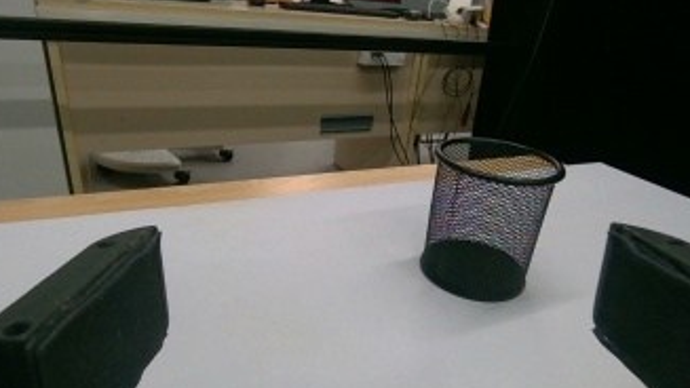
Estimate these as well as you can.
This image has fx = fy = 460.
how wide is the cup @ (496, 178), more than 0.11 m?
Nope
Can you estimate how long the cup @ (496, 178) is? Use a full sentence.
In real life, the cup @ (496, 178) is about 0.124 m long.
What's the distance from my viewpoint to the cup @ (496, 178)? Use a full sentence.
Relative to the camera, the cup @ (496, 178) sits at a depth of 0.293 m.
